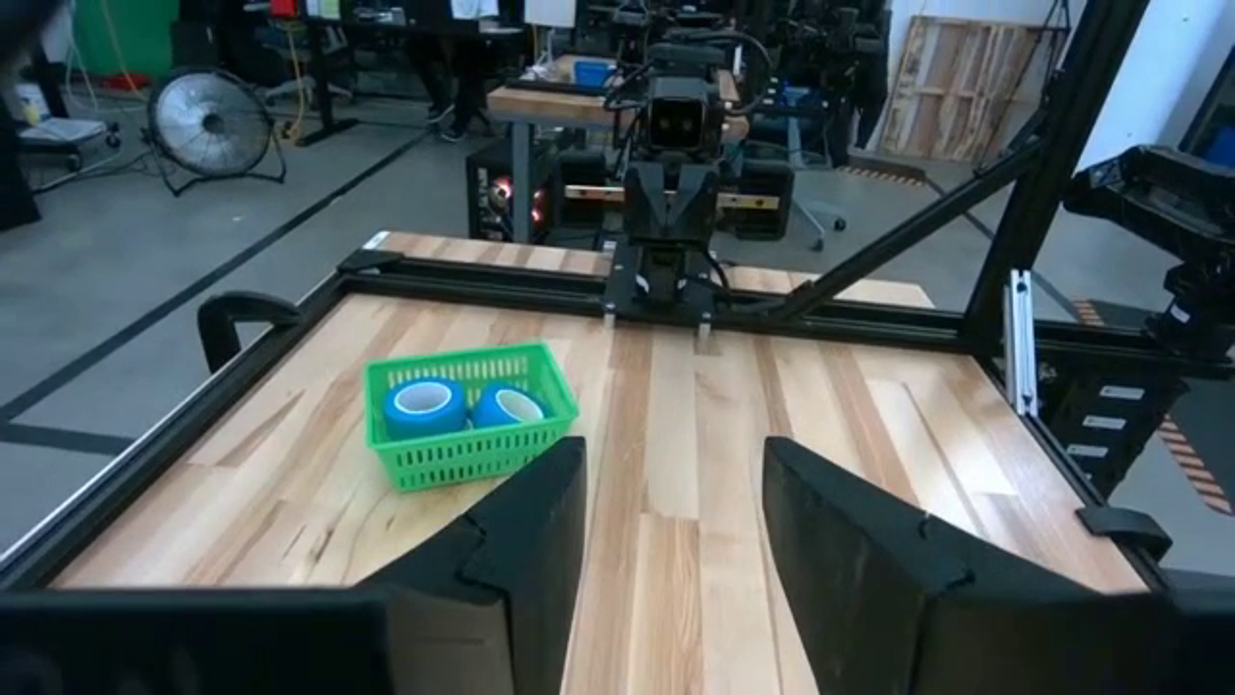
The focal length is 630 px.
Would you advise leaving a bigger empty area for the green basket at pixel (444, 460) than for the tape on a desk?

Yes

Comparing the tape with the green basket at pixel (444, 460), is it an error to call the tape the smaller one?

No

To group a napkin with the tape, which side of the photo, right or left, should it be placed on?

Left

